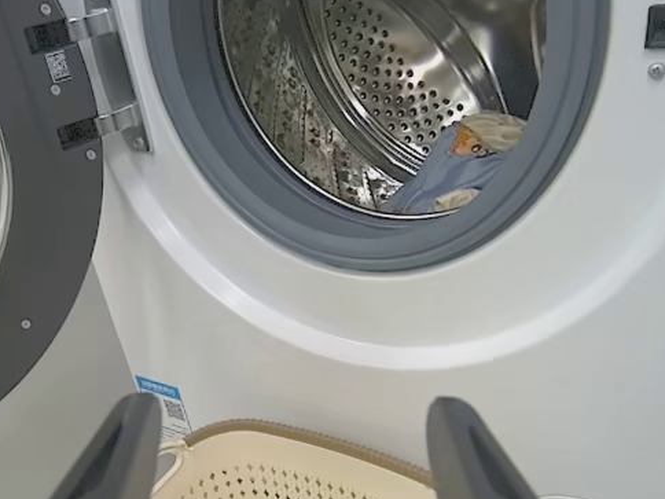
Figure out whether the point at (138,11) or the point at (562,254) is nearer the camera.

The point at (562,254).

Out of the point at (302,41) and the point at (235,107), which one is the farther away?

The point at (302,41).

How far are the point at (562,254) and the point at (518,414) from each other?

5.0 inches.

I'd like the distance from the camera to the point at (471,143).

23.9 inches.

How far off is the point at (374,297) from whoever took this picture?

21.3 inches.

Looking at this photo, what's the depth of the point at (518,414)?

19.6 inches.

